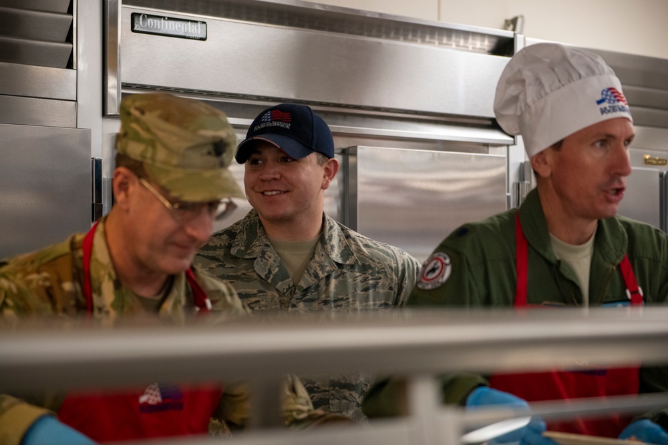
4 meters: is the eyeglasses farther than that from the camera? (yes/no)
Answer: No
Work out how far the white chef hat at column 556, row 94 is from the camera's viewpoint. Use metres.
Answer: 2.22 meters
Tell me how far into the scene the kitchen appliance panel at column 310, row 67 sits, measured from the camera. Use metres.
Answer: 3.23 meters
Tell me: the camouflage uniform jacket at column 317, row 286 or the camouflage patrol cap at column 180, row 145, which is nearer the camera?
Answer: The camouflage patrol cap
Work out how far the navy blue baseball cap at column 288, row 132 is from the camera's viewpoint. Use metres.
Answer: 2.66 meters
